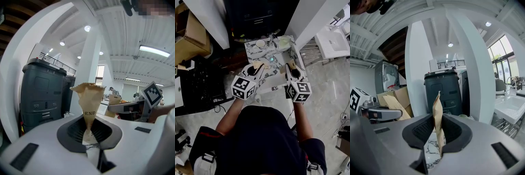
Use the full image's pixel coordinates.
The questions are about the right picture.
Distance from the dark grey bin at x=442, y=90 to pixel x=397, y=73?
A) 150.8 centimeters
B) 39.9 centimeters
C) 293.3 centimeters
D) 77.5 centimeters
A)
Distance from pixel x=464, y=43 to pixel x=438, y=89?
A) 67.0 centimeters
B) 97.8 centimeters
A)
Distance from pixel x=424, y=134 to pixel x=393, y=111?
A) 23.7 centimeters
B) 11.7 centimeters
B)
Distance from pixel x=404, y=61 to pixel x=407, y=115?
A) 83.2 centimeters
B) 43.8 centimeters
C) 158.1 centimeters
A)
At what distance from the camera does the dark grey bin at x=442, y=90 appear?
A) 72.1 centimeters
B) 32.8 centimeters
A)
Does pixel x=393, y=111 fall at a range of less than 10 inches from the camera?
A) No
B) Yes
B)
